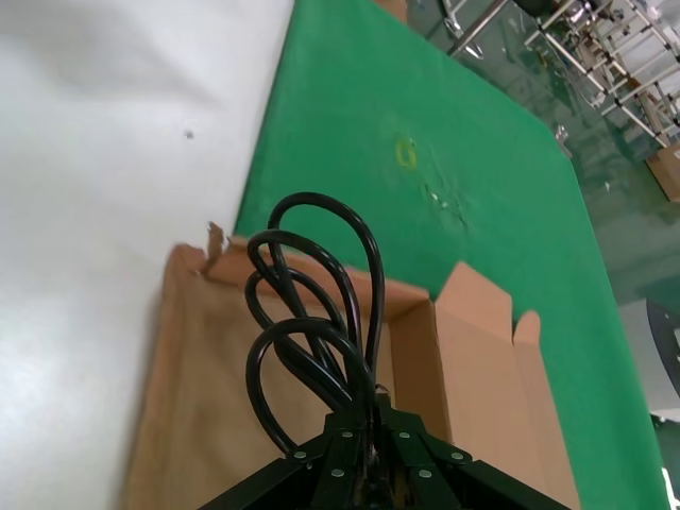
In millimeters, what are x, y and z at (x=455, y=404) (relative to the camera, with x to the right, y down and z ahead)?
(86, 112, 316)

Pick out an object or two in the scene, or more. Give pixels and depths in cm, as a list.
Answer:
- box floor [203, 404]: 26.1 cm

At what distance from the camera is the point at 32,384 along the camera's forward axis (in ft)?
0.746

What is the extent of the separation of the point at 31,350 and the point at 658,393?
2.220 meters

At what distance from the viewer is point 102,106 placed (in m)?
0.321

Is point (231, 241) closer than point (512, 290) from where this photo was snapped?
Yes

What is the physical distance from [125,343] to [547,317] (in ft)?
1.587

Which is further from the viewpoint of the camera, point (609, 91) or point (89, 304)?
point (609, 91)

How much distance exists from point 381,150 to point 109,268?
0.321 meters

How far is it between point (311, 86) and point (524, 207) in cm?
36.3

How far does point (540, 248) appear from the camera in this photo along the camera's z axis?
0.594 metres

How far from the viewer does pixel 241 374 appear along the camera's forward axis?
28.2cm

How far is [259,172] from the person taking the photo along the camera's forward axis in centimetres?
37.0

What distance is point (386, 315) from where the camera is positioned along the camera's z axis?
36.5cm

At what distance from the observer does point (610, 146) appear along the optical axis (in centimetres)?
375.1

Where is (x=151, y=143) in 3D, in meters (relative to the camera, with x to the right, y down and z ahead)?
(-0.153, -0.091, 0.331)

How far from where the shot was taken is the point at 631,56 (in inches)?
148.51
